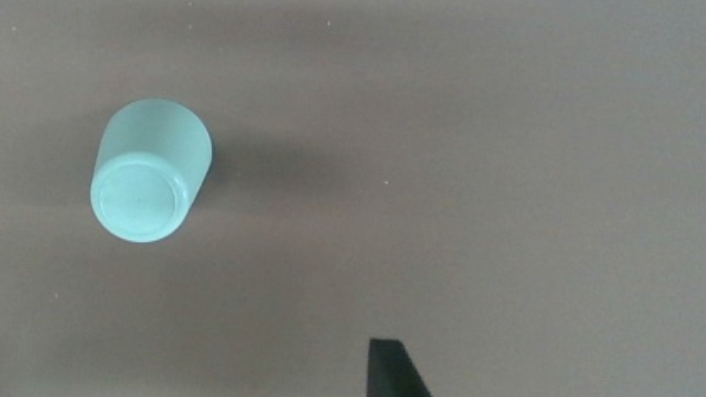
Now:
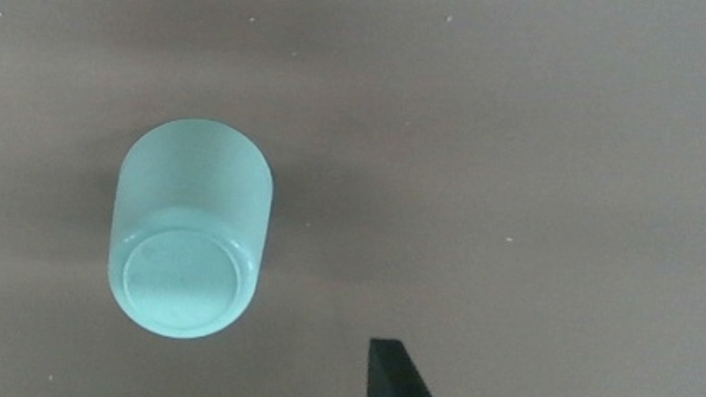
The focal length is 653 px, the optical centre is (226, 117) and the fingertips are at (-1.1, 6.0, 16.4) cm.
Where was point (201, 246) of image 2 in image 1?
[152, 178]
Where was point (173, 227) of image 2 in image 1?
[133, 165]
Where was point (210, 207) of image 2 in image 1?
[159, 153]
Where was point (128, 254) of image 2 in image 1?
[103, 183]
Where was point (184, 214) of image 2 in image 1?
[141, 157]
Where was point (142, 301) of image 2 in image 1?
[112, 215]
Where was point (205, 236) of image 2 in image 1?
[155, 171]
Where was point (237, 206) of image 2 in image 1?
[179, 153]
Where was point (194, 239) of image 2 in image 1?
[147, 173]
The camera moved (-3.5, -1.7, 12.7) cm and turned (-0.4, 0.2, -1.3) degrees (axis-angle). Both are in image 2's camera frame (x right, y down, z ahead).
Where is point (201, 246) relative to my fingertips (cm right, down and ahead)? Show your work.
In image 1: (152, 178)
Lens distortion: small
With the camera's turn undone = (152, 178) rotated by (0.4, -0.2, 1.3) degrees = (148, 172)
Parallax in y = 172 - 246 = -74 px
Pixels from centre = 172 - 117 = 55 px
Depth = (focal length × move down - pixels from centre × move ahead) / parallax = (653 × (-1.7) - 55 × 12.7) / (-74) = (-1110.1 - 698.5) / (-74) = -1808.6 / (-74) = 24.4 cm
Right of the camera = (x - centre x) × depth / focal length = (201 - 226) × 24.4 / 653 = -0.9 cm
Down from the camera = (y - centre y) × depth / focal length = (246 - 117) × 24.4 / 653 = 4.8 cm
From the fingertips = (right, down, depth) - fingertips = (-0.9, 4.8, 24.4) - (-1.1, 6.0, 16.4) = (0.2, -1.2, 8.0) cm
Between the fingers? no
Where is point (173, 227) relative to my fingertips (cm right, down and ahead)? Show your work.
In image 1: (133, 165)
Lens distortion: small
With the camera's turn undone = (133, 165) rotated by (0.4, -0.2, 1.3) degrees = (130, 158)
Parallax in y = 158 - 227 = -69 px
Pixels from centre = 158 - 117 = 41 px
Depth = (focal length × move down - pixels from centre × move ahead) / parallax = (653 × (-1.7) - 41 × 12.7) / (-69) = (-1110.1 - 520.7) / (-69) = -1630.8 / (-69) = 23.6 cm
Right of the camera = (x - centre x) × depth / focal length = (173 - 226) × 23.6 / 653 = -1.9 cm
Down from the camera = (y - centre y) × depth / focal length = (227 - 117) × 23.6 / 653 = 4.0 cm
From the fingertips = (right, down, depth) - fingertips = (-1.9, 4.0, 23.6) - (-1.1, 6.0, 16.4) = (-0.8, -2.0, 7.2) cm
Between the fingers? no
